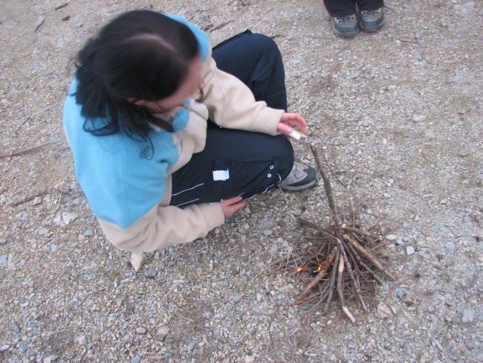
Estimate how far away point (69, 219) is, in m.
2.113
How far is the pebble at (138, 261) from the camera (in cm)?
187.2
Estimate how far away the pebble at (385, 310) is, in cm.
154.1
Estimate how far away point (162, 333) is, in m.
1.661
